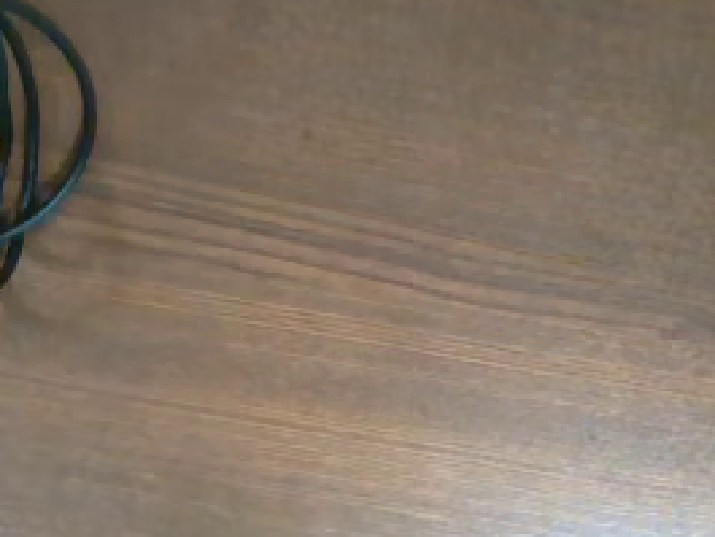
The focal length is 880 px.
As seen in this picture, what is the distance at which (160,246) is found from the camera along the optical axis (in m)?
0.415

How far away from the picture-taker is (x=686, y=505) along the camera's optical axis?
1.347 ft

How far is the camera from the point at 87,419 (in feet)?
1.352

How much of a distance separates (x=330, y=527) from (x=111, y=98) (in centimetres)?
22.5

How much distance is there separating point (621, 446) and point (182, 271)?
0.737 ft

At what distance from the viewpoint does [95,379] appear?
41.3cm

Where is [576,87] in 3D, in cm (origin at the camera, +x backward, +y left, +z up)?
(-41.8, -10.5, 8.6)

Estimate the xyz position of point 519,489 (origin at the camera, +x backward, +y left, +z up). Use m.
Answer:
(-0.411, -0.077, -0.106)

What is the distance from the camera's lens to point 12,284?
0.414m

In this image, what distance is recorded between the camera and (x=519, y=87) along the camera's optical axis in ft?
1.370

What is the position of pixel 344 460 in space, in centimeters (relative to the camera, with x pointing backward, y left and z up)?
(-41.1, 0.6, -9.1)

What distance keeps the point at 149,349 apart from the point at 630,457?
23.3 cm

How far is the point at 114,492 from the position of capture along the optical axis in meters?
0.411

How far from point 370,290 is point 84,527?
17.3cm

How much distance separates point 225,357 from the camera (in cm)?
41.3

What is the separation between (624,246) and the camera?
1.361 ft

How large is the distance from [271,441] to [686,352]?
0.203 meters

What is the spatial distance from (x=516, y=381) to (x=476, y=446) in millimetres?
36
